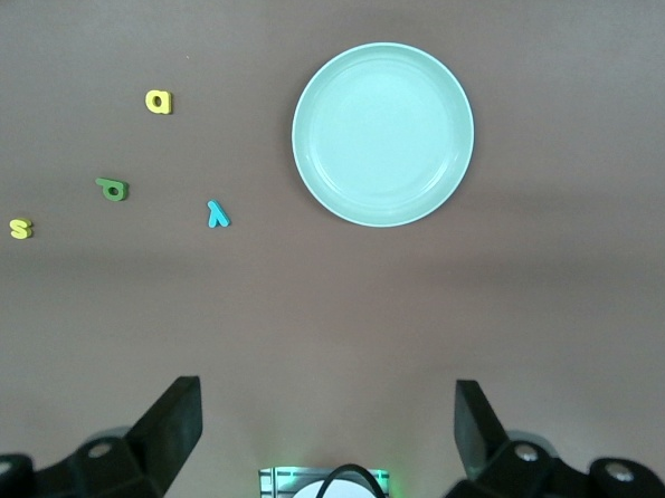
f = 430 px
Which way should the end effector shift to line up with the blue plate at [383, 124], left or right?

Right.

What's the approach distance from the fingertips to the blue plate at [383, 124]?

Around 0.343 meters.

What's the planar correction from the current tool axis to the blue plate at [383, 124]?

0.040 meters to the right; 0.142 meters up.

